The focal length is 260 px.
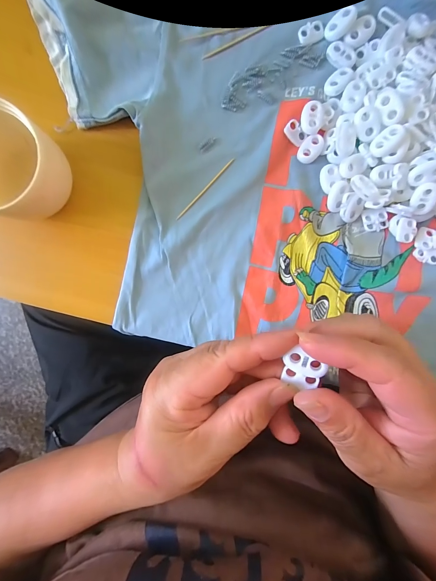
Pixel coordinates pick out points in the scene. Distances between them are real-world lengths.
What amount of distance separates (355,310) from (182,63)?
0.231 meters

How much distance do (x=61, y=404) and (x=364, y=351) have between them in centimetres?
33.9

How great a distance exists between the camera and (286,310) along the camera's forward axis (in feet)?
0.687

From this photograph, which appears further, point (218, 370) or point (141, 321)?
point (141, 321)

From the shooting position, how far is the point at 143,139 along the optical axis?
192mm

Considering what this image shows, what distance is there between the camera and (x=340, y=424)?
128 millimetres

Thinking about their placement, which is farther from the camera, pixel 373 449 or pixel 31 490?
pixel 31 490

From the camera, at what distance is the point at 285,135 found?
197mm

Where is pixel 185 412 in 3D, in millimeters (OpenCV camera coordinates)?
(-16, 61, 131)

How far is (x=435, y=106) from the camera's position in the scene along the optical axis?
180mm

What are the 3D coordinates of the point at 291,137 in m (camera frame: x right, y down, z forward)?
(0.055, -0.115, 0.198)

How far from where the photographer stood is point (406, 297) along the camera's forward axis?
0.209 meters

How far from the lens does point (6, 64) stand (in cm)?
19.9

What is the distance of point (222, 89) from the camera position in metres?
0.199

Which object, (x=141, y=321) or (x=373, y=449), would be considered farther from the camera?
(x=141, y=321)

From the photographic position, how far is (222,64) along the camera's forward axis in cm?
19.8

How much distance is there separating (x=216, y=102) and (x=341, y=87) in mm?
92

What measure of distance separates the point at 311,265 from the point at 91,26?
0.233 metres

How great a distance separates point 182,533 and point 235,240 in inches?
7.90

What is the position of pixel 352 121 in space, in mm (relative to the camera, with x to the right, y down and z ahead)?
(97, -121, 189)

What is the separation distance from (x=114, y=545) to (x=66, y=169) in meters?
0.257
